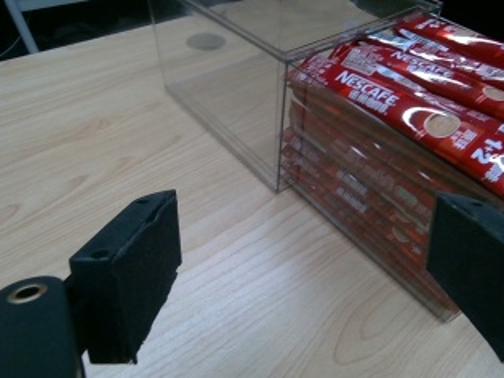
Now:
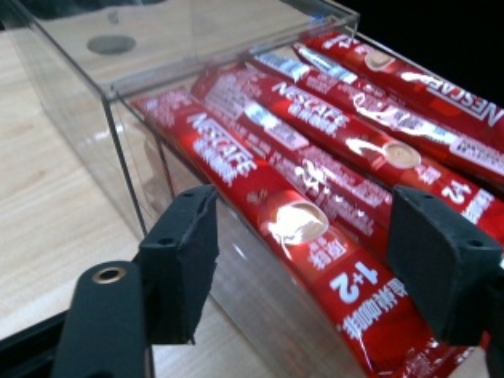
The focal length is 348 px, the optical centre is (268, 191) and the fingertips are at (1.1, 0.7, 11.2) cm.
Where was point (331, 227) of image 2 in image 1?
[462, 122]
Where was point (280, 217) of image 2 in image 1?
[426, 125]
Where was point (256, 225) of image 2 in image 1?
[410, 135]
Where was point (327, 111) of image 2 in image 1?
[436, 68]
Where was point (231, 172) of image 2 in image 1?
[382, 105]
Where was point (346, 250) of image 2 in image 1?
[476, 134]
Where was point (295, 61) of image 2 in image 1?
[400, 38]
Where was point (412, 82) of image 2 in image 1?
[493, 49]
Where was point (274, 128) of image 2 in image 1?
[401, 80]
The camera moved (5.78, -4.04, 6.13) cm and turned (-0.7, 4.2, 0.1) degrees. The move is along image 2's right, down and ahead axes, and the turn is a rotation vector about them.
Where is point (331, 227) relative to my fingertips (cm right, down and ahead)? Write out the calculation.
Match in image 1: (462, 122)
Lens distortion: small
With the camera's turn undone = (462, 122) rotated by (0.7, -4.2, -0.1) degrees = (430, 120)
Parallax in y = 120 - 227 = -107 px
Pixels from centre = 120 - 191 = -71 px
Depth = (focal length * move down - pixels from centre * move ahead) / parallax = (348 * (-4.04) - (-71) * 6.13) / (-107) = (-1405.92 - (-435.23)) / (-107) = -970.69 / (-107) = 9.1 cm
Right of the camera = (x - centre x) * depth / focal length = (331 - 268) * 9.1 / 348 = 1.6 cm
Down from the camera = (y - centre y) * depth / focal length = (227 - 191) * 9.1 / 348 = 0.9 cm
Offset = (right, down, depth) - fingertips = (1.6, 0.9, 9.1) - (1.1, 0.7, 11.2) = (0.5, 0.2, -2.1) cm
If I closed now, would that point be between the fingertips? yes
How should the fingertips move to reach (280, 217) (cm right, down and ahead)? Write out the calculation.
Match in image 1: (426, 125)
Lens distortion: small
With the camera's turn undone = (426, 125) rotated by (0.7, -4.2, -0.1) degrees = (396, 122)
Parallax in x = 396 - 280 = 116 px
Pixels from centre = 396 - 268 = 128 px
Depth = (focal length * move right - pixels from centre * move ahead) / parallax = (348 * 5.78 - 128 * 6.13) / 116 = (2011.44 - 784.64) / 116 = 1226.8 / 116 = 10.6 cm
Right of the camera = (x - centre x) * depth / focal length = (280 - 268) * 10.6 / 348 = 0.4 cm
Down from the camera = (y - centre y) * depth / focal length = (217 - 191) * 10.6 / 348 = 0.8 cm
Offset = (right, down, depth) - fingertips = (0.4, 0.8, 10.6) - (1.1, 0.7, 11.2) = (-0.7, 0.1, -0.6) cm
If I closed now, would that point be between the fingertips? yes
